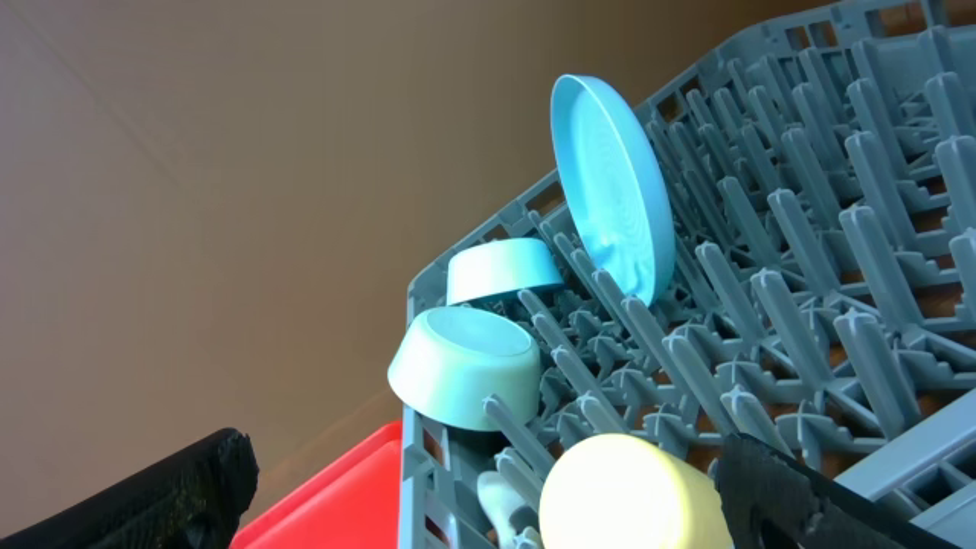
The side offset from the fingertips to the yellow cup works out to 5.5cm right.
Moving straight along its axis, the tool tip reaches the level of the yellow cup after 6.2cm.
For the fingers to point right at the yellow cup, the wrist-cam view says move down.
